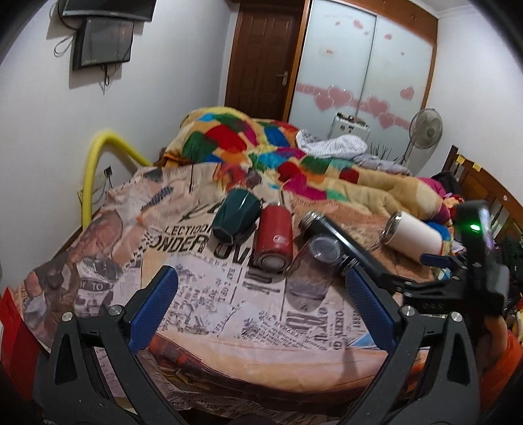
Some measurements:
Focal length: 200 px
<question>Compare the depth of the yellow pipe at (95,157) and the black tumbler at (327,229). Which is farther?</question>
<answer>The yellow pipe</answer>
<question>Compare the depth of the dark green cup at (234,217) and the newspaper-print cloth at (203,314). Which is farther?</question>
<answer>The dark green cup</answer>
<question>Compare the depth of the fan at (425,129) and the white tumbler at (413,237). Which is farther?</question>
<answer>The fan</answer>
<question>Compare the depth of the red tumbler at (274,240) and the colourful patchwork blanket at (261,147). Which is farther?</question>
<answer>The colourful patchwork blanket</answer>
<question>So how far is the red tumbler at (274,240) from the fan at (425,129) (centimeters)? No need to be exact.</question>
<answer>190 cm</answer>
